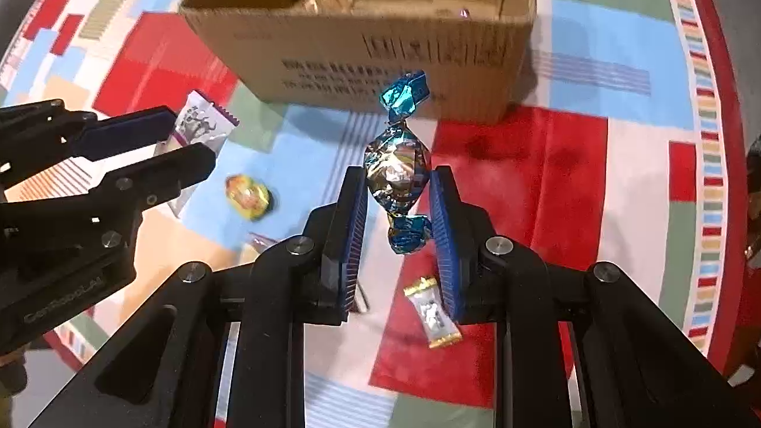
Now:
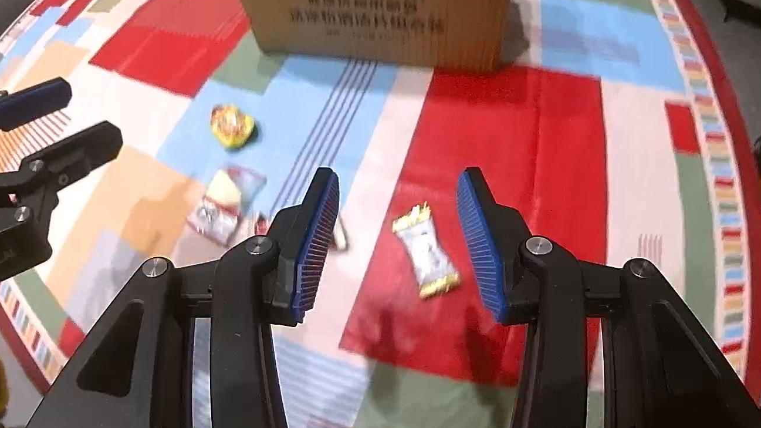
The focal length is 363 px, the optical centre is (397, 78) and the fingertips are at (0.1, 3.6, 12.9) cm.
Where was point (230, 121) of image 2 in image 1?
[245, 194]
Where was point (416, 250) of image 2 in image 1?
[425, 313]
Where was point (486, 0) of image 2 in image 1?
[491, 84]
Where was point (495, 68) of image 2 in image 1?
[501, 116]
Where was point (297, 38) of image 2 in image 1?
[293, 94]
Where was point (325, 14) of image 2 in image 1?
[320, 85]
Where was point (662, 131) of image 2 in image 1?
[662, 177]
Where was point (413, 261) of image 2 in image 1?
[423, 321]
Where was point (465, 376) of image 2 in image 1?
[466, 402]
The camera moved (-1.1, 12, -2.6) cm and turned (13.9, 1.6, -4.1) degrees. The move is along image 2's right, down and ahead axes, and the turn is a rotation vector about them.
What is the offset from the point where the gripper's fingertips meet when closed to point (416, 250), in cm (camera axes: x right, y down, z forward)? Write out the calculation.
In image 1: (425, 313)
Lens distortion: too large to triangulate
Estimated depth ≈ 20.6 cm
Right of the camera ≈ 1.2 cm
Down from the camera ≈ 10.6 cm
From the fingertips = (right, down, depth) - fingertips = (1.2, 10.6, 20.6) - (0.1, 3.6, 12.9) = (1.1, 7.0, 7.7) cm
If I closed now, would that point be between the fingertips? no
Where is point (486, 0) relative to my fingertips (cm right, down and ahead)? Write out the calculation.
In image 1: (491, 84)
Lens distortion: small
With the camera's turn undone = (491, 84) rotated by (-13.9, -1.6, 4.1) degrees = (480, 180)
Shift in y = 180 - 0 = 180 px
Pixels from centre = 180 - 78 = 102 px
Depth = (focal length × move down - pixels from centre × move ahead) / shift = (363 × 12 - 102 × (-2.6)) / 180 = (4356 - (-265.2)) / 180 = 4621.2 / 180 = 25.7 cm
Right of the camera ≈ 6.5 cm
Down from the camera ≈ -5.7 cm
From the fingertips = (right, down, depth) - fingertips = (6.5, -5.7, 25.7) - (0.1, 3.6, 12.9) = (6.4, -9.3, 12.8) cm
If I closed now, would that point be between the fingertips? no
